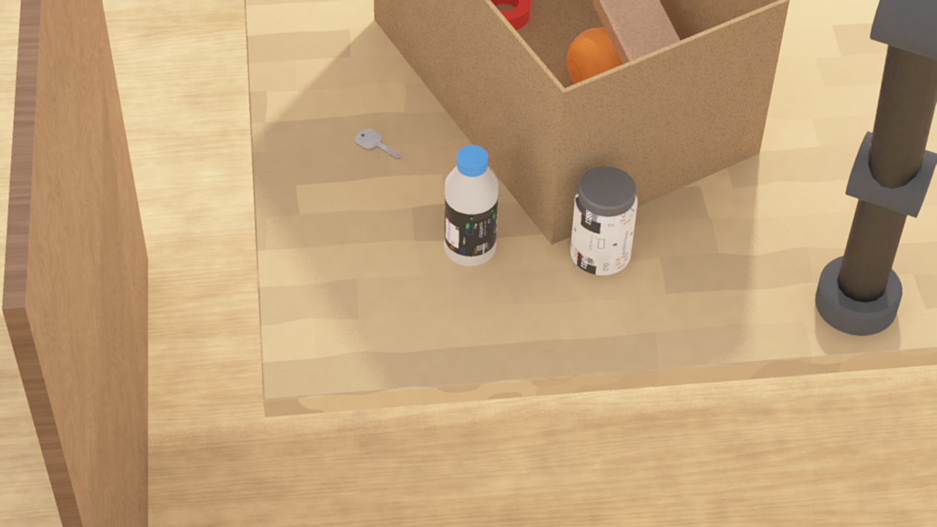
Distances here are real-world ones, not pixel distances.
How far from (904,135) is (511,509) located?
1.155 metres

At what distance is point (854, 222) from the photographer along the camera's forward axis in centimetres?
180.1

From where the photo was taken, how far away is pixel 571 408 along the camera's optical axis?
2.752 m

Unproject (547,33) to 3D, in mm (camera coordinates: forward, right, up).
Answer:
(2139, 89, 257)

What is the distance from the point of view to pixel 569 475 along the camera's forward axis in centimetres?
268.0

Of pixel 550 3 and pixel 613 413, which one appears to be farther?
pixel 613 413

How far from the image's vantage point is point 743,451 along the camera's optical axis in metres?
2.711

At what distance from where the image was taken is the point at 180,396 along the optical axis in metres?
2.755

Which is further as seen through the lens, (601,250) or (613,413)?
(613,413)

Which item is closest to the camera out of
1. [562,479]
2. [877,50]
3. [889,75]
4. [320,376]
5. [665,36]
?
[889,75]

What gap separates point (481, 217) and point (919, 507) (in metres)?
1.068

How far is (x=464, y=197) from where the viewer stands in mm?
1852

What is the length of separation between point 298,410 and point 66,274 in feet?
0.982

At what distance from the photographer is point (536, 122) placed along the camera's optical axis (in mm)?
1859

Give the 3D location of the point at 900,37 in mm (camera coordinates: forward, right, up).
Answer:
(1467, 331, 173)

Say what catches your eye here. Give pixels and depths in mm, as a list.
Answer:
- jar (604, 221): 1853 mm

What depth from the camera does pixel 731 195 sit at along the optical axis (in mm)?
1994

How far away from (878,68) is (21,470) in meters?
1.313
